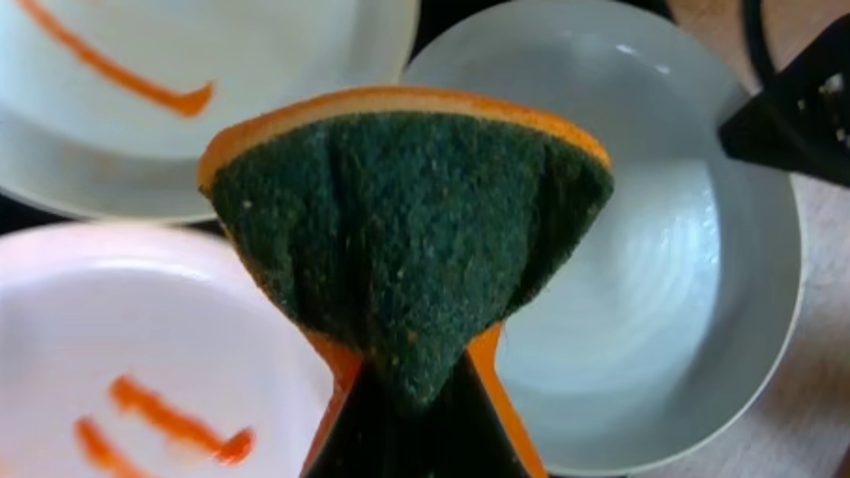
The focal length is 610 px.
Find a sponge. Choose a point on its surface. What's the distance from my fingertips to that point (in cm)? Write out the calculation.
Where the fingertips would meet: pixel (416, 377), depth ≈ 9.5 cm
Sponge: pixel (407, 199), depth ≈ 7.8 cm
Ahead = object depth - fingertip depth = 7.8 - 9.5 = -1.7 cm
Right of the fingertips ≈ -0.1 cm
Down from the fingertips ≈ -2.9 cm
Distance = sqrt(ahead^2 + right^2 + down^2) = sqrt((-1.7)^2 + (-0.1)^2 + (-2.9)^2) = 3.4 cm
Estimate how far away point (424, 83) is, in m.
0.241
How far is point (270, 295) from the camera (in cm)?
8.4
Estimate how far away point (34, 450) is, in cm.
18.4
